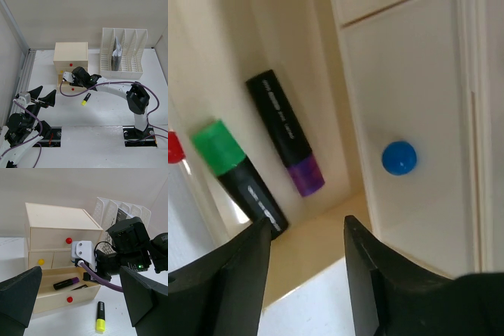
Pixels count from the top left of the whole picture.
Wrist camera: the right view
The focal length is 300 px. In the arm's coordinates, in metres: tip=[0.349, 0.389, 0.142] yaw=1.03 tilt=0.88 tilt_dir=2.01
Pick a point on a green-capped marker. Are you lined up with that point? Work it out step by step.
Green-capped marker: pixel (237, 178)
Going straight down, the gripper lands at: (241, 191)
Error right in the picture ≈ -0.003 m
Error up in the picture ≈ 0.010 m
Picture right, in the arm's axes = (cos(yaw), sin(yaw)) = (cos(1.03), sin(1.03)) = (0.515, 0.857)
Picture up, in the arm's axes = (-sin(yaw), cos(yaw)) = (-0.857, 0.515)
Move = error right × picture right + error up × picture up = -0.003 × (0.515, 0.857) + 0.010 × (-0.857, 0.515) = (-0.010, 0.003) m
Target = tip + move = (0.349, 0.389) + (-0.010, 0.003) = (0.339, 0.392) m
Distance to move = √((-0.010)² + 0.003²) = 0.010 m
Lined up (within 0.02 m)? 0.010 < 0.02, so yes
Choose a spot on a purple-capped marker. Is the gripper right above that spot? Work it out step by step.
Purple-capped marker: pixel (286, 132)
Going straight down, the gripper lands at: (241, 191)
Error right in the picture ≈ 0.038 m
Error up in the picture ≈ 0.044 m
Picture right, in the arm's axes = (cos(yaw), sin(yaw)) = (cos(1.03), sin(1.03)) = (0.515, 0.857)
Picture up, in the arm's axes = (-sin(yaw), cos(yaw)) = (-0.857, 0.515)
Move = error right × picture right + error up × picture up = 0.038 × (0.515, 0.857) + 0.044 × (-0.857, 0.515) = (-0.018, 0.055) m
Target = tip + move = (0.349, 0.389) + (-0.018, 0.055) = (0.331, 0.444) m
Distance to move = √((-0.018)² + 0.055²) = 0.058 m
Lined up (within 0.02 m)? 0.058 ≥ 0.02, so no
